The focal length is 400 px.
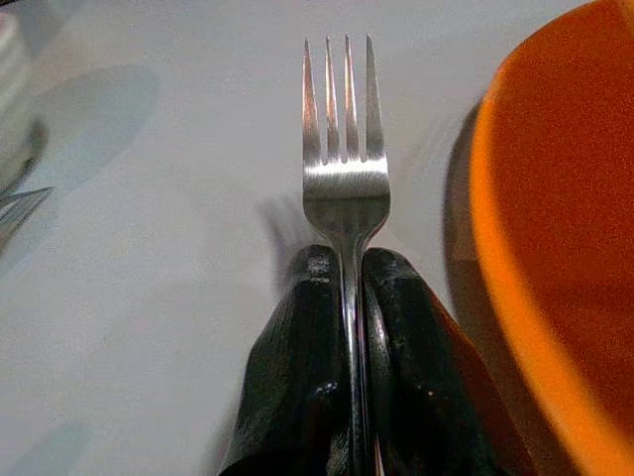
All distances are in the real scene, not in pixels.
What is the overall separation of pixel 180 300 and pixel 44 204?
11.5 cm

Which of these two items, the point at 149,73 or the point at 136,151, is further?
the point at 149,73

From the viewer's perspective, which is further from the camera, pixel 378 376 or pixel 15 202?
pixel 15 202

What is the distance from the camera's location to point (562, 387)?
8.5 centimetres

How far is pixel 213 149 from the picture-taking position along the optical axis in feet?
0.626

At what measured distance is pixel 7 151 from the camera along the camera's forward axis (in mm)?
223

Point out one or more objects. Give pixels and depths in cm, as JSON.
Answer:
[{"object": "fork", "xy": [346, 186], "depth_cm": 11.8}]

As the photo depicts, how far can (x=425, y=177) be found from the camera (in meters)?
0.147

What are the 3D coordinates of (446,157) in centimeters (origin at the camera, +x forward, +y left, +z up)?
(15.0, -4.8, 2.8)

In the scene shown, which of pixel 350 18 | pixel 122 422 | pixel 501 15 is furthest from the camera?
pixel 350 18

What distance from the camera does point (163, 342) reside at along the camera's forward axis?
0.432 ft

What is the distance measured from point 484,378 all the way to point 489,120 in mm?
100

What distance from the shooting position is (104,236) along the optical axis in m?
0.172

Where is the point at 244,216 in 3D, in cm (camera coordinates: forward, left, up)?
(15.8, 2.9, 0.6)

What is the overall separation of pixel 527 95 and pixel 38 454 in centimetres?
19.3

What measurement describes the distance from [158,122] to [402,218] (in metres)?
0.155

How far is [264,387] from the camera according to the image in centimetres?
6.0

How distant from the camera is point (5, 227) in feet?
0.647
